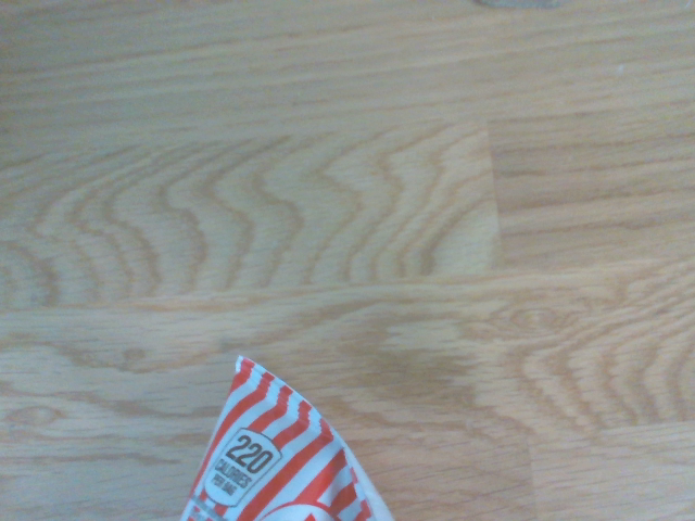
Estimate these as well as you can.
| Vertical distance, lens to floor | 20.2 cm. |
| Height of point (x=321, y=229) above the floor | 0.0 cm. |
